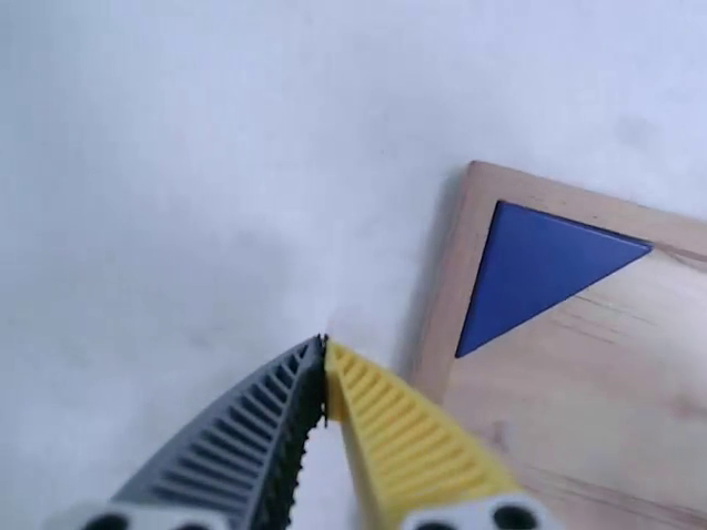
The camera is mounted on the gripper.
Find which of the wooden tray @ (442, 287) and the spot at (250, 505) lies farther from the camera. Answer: the wooden tray @ (442, 287)
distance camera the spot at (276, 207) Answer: 154 mm
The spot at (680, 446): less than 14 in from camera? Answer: yes
